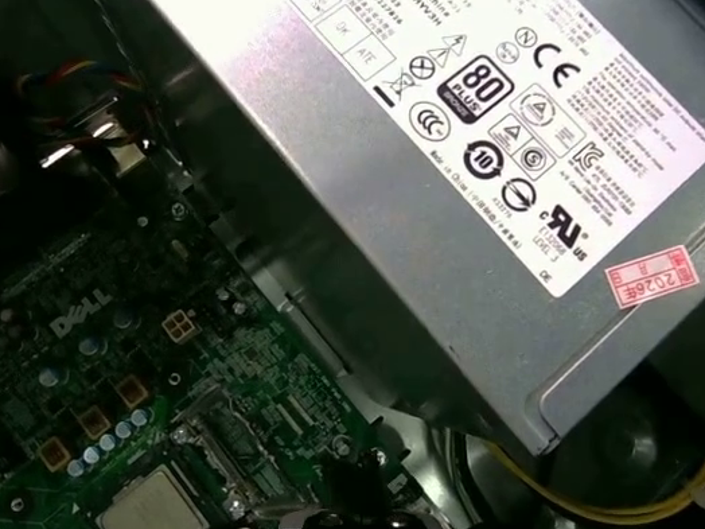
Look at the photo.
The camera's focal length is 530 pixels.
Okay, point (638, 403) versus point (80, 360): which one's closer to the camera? Point (80, 360)
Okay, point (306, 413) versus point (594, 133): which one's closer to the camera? Point (594, 133)
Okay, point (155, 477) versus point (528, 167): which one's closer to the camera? Point (528, 167)
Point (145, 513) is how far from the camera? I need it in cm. 19.4 cm
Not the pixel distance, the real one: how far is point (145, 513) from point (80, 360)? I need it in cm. 6.6 cm
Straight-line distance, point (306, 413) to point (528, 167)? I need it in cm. 15.4 cm
